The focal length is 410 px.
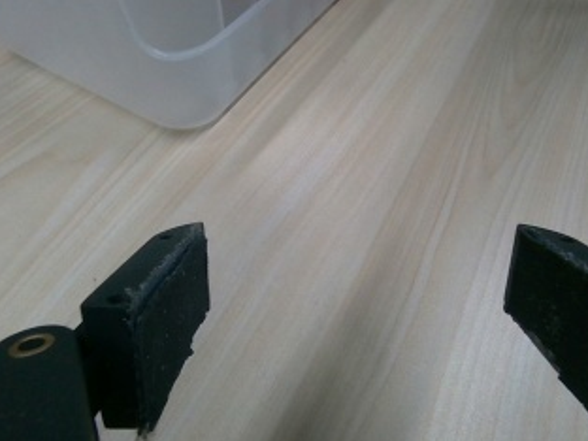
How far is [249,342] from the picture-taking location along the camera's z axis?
0.508 feet

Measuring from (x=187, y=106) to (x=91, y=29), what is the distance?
44mm

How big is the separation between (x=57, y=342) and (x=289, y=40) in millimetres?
214

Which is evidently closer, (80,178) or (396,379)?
(396,379)

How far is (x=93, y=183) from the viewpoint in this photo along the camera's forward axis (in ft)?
0.617

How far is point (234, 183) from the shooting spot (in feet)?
0.631

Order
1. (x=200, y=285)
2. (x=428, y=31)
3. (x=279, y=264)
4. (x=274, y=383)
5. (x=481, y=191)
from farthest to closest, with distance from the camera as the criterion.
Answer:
1. (x=428, y=31)
2. (x=481, y=191)
3. (x=279, y=264)
4. (x=274, y=383)
5. (x=200, y=285)

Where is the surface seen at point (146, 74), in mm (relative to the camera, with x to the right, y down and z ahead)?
(-58, -58, 166)

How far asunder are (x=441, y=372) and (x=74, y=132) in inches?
7.72

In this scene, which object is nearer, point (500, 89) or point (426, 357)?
point (426, 357)

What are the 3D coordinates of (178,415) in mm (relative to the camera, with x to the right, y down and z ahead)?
(-39, 66, 141)

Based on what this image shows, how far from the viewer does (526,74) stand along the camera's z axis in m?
0.246

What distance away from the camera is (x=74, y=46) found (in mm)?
181

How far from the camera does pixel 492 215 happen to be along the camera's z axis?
18.8 cm

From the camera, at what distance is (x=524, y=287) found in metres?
0.078

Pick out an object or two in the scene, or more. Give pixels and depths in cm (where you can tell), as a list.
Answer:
- clear plastic tray [157,53]
- table [375,185]: 19.5 cm

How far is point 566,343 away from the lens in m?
0.068

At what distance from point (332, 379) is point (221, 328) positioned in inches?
1.80
